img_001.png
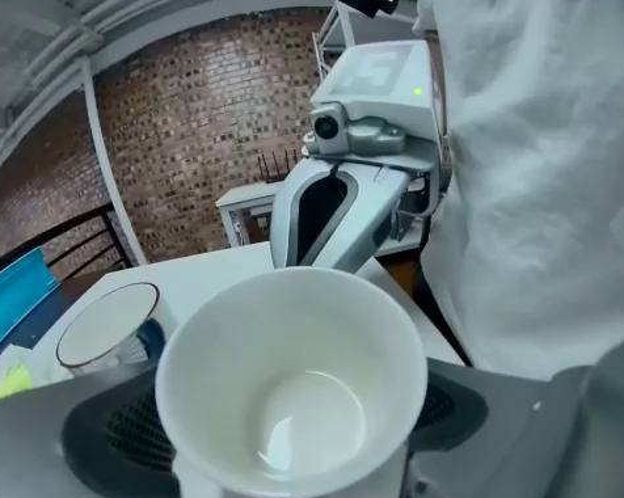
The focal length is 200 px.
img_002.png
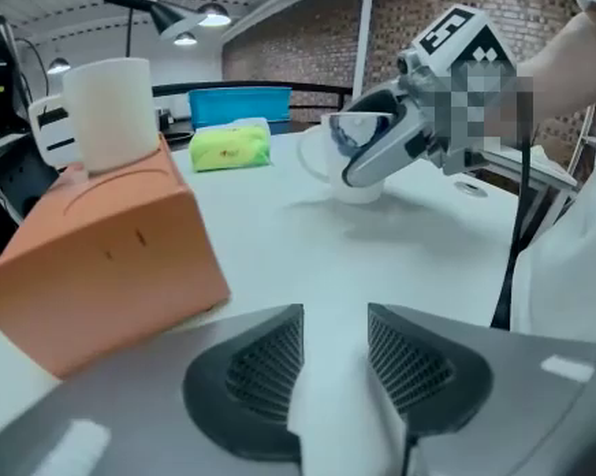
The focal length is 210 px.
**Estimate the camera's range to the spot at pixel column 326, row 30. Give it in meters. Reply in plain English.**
I'd say 1.93 meters.

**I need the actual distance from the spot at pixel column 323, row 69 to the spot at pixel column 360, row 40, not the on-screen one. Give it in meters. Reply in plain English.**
I get 0.81 meters.

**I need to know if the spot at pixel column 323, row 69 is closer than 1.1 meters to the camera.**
no

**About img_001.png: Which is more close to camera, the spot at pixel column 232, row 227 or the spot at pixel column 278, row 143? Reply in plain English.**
I'd say the spot at pixel column 232, row 227.

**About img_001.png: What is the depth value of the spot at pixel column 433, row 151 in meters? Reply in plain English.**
The depth is 0.11 meters.

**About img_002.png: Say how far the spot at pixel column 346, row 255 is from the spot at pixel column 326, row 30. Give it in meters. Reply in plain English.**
Roughly 3.27 meters.

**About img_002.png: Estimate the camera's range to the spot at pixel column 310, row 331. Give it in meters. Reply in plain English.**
It's about 0.13 meters away.

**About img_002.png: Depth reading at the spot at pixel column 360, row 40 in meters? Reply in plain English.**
1.53 meters.

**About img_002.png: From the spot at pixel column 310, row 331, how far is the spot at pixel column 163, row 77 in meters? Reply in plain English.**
~5.95 meters

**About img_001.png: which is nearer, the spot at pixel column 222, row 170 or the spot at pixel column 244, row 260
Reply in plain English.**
The spot at pixel column 244, row 260 is in front.

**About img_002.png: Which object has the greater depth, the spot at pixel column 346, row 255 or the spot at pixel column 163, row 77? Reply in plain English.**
It would be the spot at pixel column 163, row 77.

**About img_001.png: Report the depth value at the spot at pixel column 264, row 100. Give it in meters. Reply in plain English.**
Roughly 1.53 meters.

